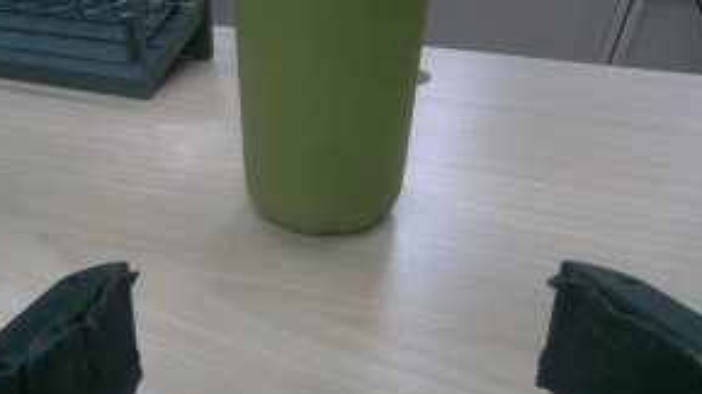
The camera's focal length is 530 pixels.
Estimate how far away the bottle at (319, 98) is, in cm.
20.2
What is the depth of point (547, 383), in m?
0.10
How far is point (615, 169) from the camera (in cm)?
28.0
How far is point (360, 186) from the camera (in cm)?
20.9
